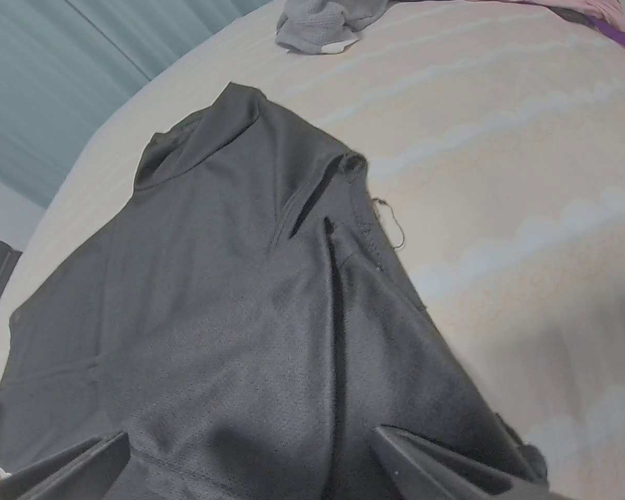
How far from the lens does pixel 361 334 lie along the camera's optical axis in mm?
108

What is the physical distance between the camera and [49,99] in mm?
1024

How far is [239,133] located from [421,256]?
19.7cm

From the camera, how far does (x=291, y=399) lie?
98mm

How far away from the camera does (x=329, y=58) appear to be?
28.0cm

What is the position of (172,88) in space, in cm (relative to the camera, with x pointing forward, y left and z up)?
(56.5, 31.3, 41.3)

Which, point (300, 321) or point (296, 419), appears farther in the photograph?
point (300, 321)

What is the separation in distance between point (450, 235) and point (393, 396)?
0.250 feet

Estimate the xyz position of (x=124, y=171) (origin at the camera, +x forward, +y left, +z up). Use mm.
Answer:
(379, 303, 147)

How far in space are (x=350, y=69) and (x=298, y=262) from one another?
22.1 centimetres

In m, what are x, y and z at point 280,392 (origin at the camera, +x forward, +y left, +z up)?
(0.100, 0.011, -0.058)

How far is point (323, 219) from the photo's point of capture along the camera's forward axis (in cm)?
14.4

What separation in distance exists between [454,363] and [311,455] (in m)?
0.064

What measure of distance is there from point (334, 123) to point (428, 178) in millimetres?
92

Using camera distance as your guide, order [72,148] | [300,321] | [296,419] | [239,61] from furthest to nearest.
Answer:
[72,148] → [239,61] → [300,321] → [296,419]

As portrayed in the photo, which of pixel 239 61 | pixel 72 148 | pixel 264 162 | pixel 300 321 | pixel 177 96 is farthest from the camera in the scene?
pixel 72 148

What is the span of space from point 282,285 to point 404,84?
188mm

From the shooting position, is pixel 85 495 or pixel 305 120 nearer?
pixel 85 495

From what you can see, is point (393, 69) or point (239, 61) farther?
point (239, 61)

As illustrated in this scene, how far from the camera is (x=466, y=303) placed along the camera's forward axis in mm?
106

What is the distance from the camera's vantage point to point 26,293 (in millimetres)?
357

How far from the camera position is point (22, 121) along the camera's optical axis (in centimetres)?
104.0

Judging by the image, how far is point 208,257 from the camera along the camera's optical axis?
6.59 inches
